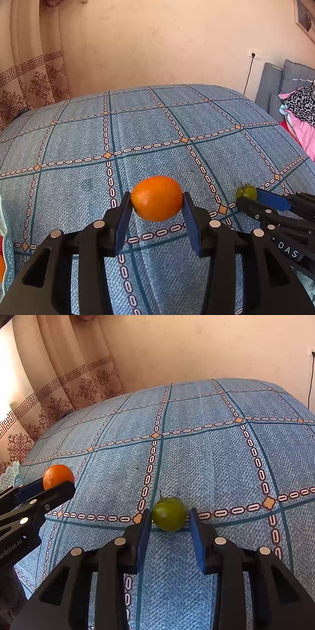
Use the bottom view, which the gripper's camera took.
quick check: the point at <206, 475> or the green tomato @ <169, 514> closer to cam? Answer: The green tomato @ <169, 514>
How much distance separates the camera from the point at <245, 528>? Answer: About 10.3 cm
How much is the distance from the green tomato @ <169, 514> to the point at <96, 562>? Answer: About 6.2 cm
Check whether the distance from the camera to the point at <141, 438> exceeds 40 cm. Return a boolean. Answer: False
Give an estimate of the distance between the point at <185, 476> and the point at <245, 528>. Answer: About 8.3 cm
